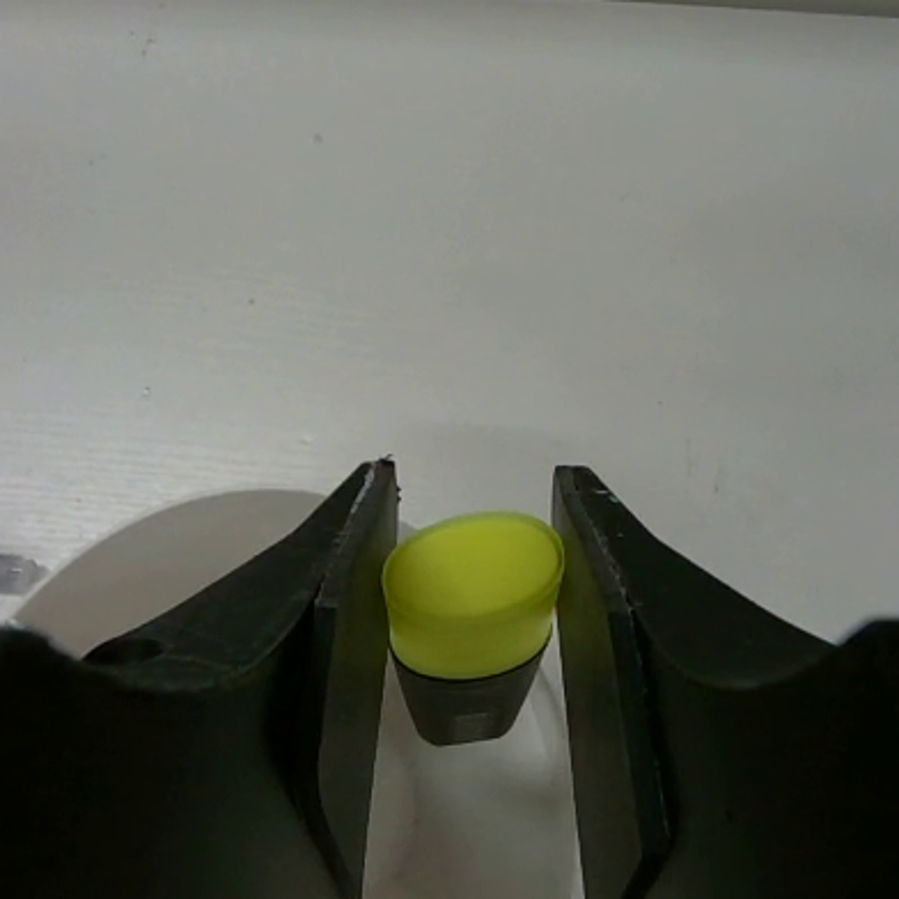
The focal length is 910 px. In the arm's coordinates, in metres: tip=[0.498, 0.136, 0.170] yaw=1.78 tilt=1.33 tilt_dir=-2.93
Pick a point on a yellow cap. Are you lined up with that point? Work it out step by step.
Yellow cap: pixel (471, 585)
Where the gripper would land if it went straight down: (493, 652)
Error right in the image: about 0.001 m
Error up in the image: about -0.022 m (as if seen from straight overhead; perspective puts the point's pixel above the landing spot)
Image right, in the arm's axes = (cos(yaw), sin(yaw)) = (cos(1.78), sin(1.78)) = (-0.208, 0.978)
Image up, in the arm's axes = (-sin(yaw), cos(yaw)) = (-0.978, -0.208)
Move = error right * image right + error up * image up = 0.001 * (-0.208, 0.978) + (-0.022) * (-0.978, -0.208) = (0.021, 0.006) m
New position = tip + move = (0.498, 0.136) + (0.021, 0.006) = (0.519, 0.142) m
Distance to move = sqrt(0.021^2 + 0.006^2) = 0.022 m
Lined up (within 0.02 m)? 0.022 >= 0.02, so no
